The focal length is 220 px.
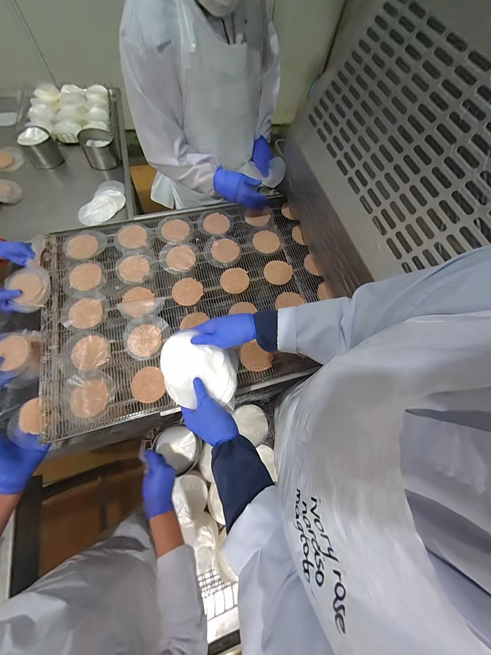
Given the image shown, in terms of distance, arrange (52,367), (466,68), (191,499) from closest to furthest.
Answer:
(466,68) < (52,367) < (191,499)

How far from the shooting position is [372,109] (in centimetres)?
46.7

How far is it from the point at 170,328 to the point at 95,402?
248 millimetres

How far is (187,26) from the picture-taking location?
1.551ft

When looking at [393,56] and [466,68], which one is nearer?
[466,68]

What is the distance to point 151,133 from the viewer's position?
587mm

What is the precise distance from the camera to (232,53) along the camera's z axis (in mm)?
528

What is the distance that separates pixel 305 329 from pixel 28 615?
2.317 feet

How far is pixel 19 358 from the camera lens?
1.783 feet

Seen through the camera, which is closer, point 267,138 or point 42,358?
point 42,358

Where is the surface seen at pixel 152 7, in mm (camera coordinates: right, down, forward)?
(-186, -640, 447)

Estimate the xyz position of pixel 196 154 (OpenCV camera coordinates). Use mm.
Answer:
(-145, -510, 658)

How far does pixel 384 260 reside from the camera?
0.45 metres

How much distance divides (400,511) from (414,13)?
786 millimetres

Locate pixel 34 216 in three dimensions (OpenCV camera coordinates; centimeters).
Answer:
(-98.0, -51.6, 103.9)

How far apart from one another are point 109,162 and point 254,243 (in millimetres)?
1012

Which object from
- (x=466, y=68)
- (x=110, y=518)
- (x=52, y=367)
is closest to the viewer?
(x=466, y=68)

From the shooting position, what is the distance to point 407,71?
1.372ft

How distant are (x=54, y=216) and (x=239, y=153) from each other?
951 millimetres

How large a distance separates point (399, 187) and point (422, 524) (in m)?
0.52

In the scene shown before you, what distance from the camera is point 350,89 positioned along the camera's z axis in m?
0.49

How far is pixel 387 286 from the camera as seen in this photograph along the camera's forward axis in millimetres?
333

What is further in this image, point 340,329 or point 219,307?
point 219,307
